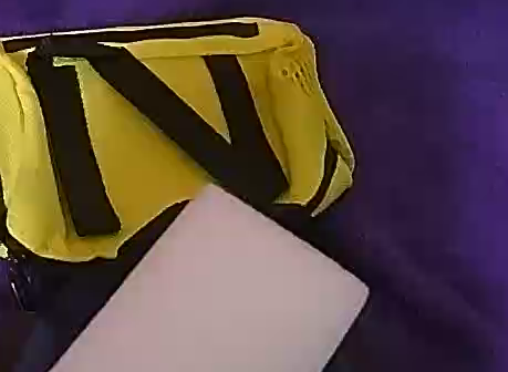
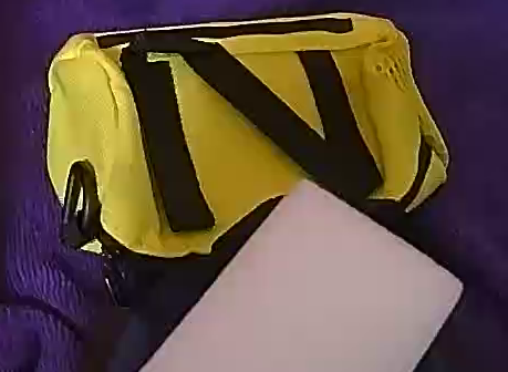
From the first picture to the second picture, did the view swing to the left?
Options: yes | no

yes

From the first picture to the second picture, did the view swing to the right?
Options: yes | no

no

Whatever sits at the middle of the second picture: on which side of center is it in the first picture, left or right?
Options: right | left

left

